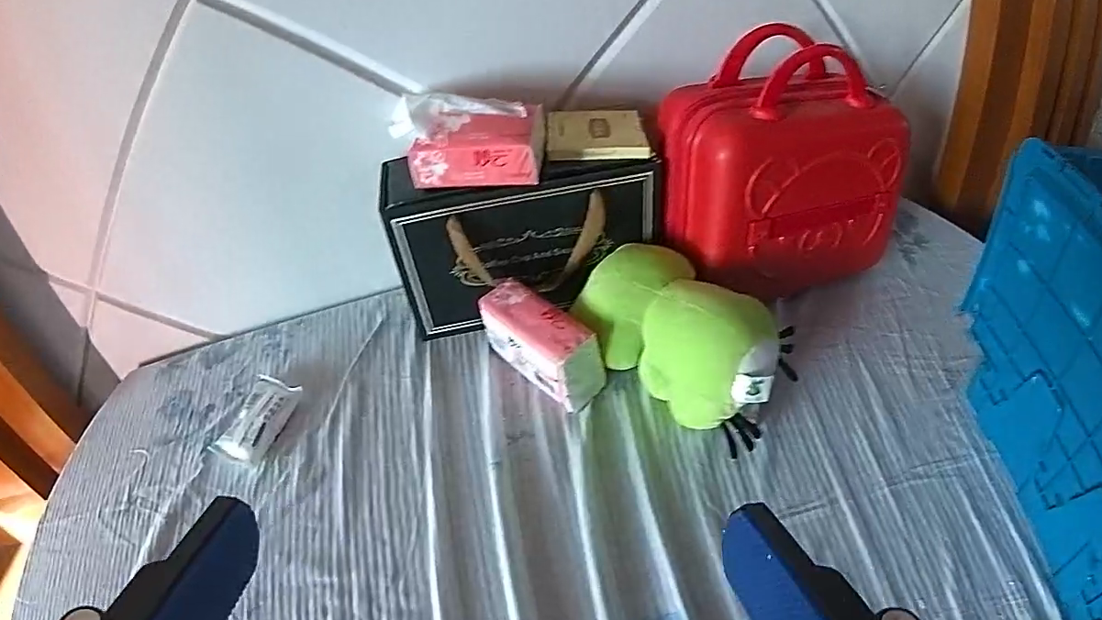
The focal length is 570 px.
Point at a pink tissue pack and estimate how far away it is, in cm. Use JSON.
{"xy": [541, 345], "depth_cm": 50.2}
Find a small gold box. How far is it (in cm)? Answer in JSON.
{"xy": [596, 136], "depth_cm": 54.0}
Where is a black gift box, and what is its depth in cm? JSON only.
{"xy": [523, 244], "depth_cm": 56.6}
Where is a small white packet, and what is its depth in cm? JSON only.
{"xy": [261, 423], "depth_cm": 57.4}
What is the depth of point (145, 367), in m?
0.707
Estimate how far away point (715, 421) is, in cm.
47.2
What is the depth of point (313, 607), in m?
0.443
